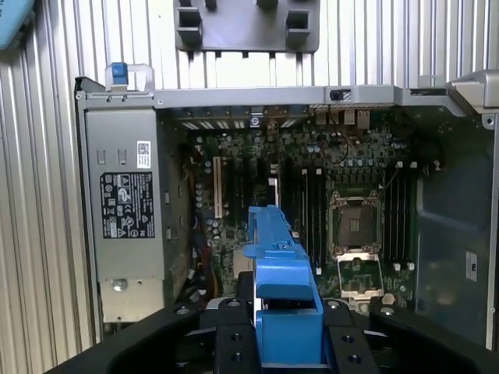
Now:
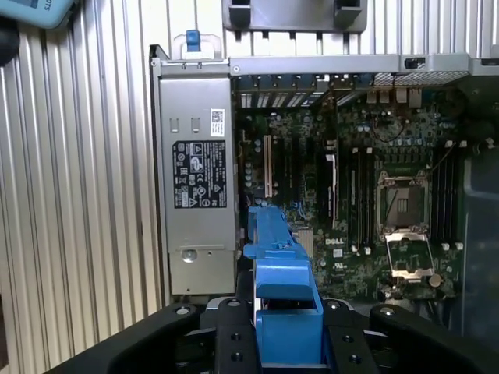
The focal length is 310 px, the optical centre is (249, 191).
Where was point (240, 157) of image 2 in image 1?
[188, 179]
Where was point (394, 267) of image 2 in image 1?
[345, 287]
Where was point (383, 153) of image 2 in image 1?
[334, 173]
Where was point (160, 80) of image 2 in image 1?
[86, 113]
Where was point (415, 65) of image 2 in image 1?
[341, 97]
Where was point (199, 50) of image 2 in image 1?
[126, 82]
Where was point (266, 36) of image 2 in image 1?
[219, 55]
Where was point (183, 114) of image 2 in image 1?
[110, 146]
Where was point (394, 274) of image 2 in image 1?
[343, 295]
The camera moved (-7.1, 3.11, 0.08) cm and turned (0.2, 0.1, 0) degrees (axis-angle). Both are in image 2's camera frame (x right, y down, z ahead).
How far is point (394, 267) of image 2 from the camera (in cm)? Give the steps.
In image 1: (345, 287)
Lens distortion: small
Without the rotation = (345, 287) rotated by (-0.2, -0.1, 0) degrees = (345, 288)
Disparity in x = 345 − 394 = -49 px
Pixels from centre = 345 − 249 = 96 px
Depth = (focal length × move right − pixels from centre × move ahead) / disparity = (310 × (-7.1) − 96 × 0.08) / (-49) = (-2201 − 7.68) / (-49) = -2208.68 / (-49) = 45.1 cm
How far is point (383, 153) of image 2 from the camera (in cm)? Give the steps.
In image 1: (334, 173)
Lens distortion: small
Without the rotation = (334, 173) rotated by (-0.2, -0.1, 0) degrees = (333, 174)
Disparity in x = 333 − 383 = -50 px
Pixels from centre = 333 − 249 = 84 px
Depth = (focal length × move right − pixels from centre × move ahead) / disparity = (310 × (-7.1) − 84 × 0.08) / (-50) = (-2201 − 6.72) / (-50) = -2207.72 / (-50) = 44.2 cm
